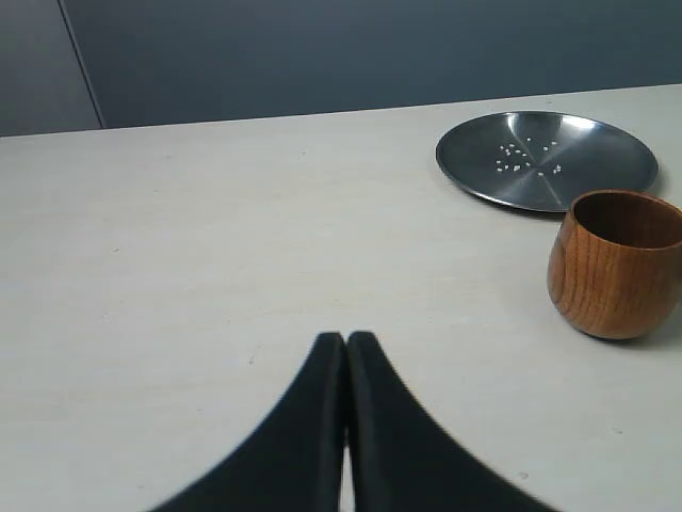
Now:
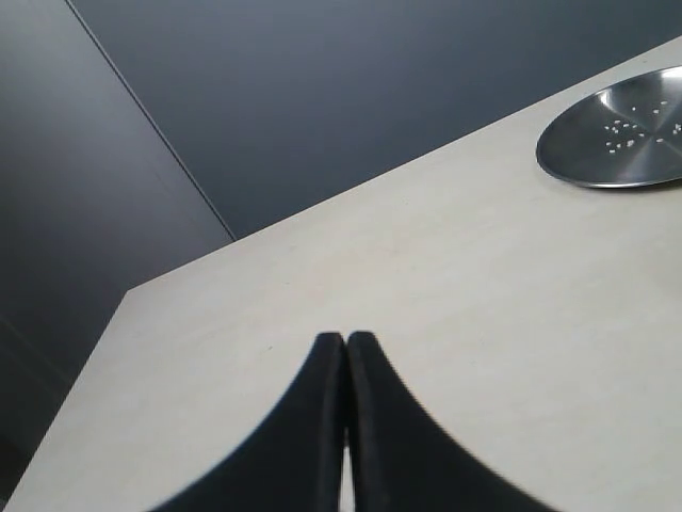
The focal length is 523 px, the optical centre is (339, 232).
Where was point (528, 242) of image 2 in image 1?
[404, 226]
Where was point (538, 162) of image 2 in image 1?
[436, 157]
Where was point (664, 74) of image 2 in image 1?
[563, 118]
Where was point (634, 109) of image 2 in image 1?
[529, 140]
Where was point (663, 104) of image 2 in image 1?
[553, 144]
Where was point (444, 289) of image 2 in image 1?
[315, 245]
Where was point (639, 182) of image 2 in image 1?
[512, 204]
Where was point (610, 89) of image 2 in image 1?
[516, 114]
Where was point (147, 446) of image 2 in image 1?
out of view
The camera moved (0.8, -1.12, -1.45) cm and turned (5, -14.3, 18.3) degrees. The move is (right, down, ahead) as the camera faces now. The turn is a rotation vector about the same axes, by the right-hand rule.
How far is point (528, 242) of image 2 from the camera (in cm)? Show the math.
In image 1: (404, 226)
Lens distortion: small
With the camera's turn undone = (404, 226) rotated by (-5, 14.3, -18.3) degrees = (544, 229)
Shift in x = 544 - 528 = 16 px
Pixels from centre = 544 - 339 = 205 px
Depth = (focal length × move right - pixels from centre × move ahead) / shift = (523 × 0.8 - 205 × (-1.45)) / 16 = (418.4 - (-297.25)) / 16 = 715.65 / 16 = 44.7 cm
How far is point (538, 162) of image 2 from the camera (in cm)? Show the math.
In image 1: (436, 157)
Lens distortion: small
With the camera's turn undone = (436, 157) rotated by (-5, 14.3, -18.3) degrees = (552, 149)
Shift in x = 552 - 538 = 14 px
Pixels from centre = 552 - 339 = 213 px
Depth = (focal length × move right - pixels from centre × move ahead) / shift = (523 × 0.8 - 213 × (-1.45)) / 14 = (418.4 - (-308.85)) / 14 = 727.25 / 14 = 51.9 cm
